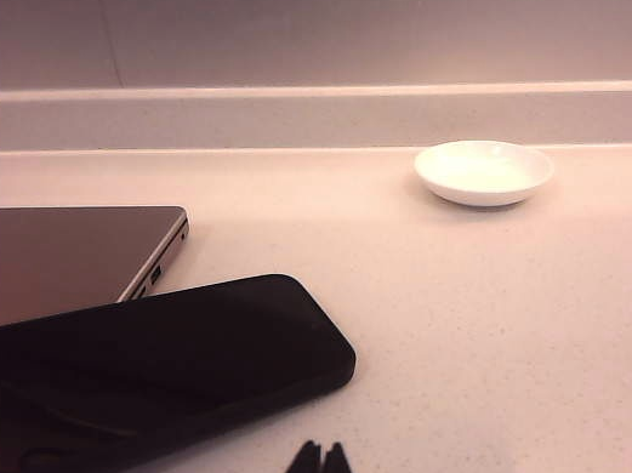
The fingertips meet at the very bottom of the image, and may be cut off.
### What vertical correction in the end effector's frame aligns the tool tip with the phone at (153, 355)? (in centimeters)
7.5 down

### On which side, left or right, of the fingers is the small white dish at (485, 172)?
right

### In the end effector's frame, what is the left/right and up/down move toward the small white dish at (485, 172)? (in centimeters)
8.8 to the right and 9.2 down

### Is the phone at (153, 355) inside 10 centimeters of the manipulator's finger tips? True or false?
False.

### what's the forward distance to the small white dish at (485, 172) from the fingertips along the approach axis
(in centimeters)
34.3

